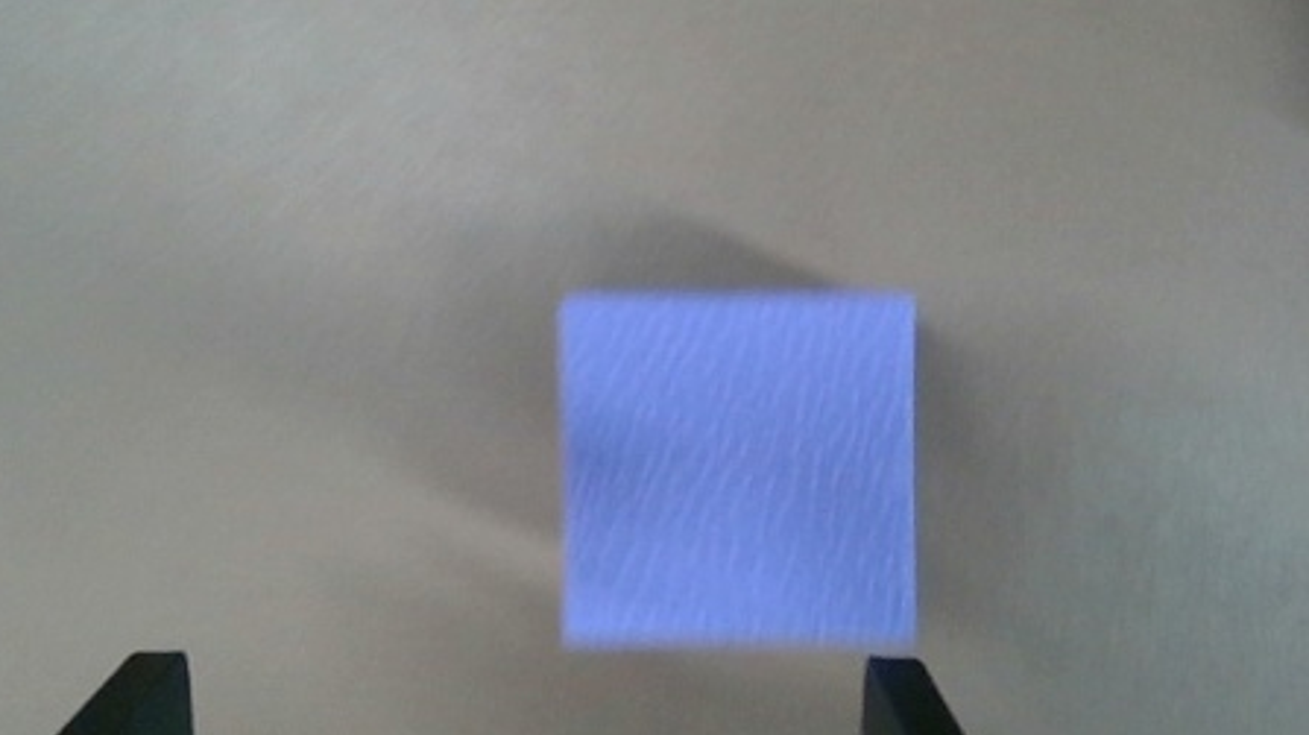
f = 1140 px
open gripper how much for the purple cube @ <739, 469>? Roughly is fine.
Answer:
6 cm.
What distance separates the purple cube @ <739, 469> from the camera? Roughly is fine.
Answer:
19 cm.
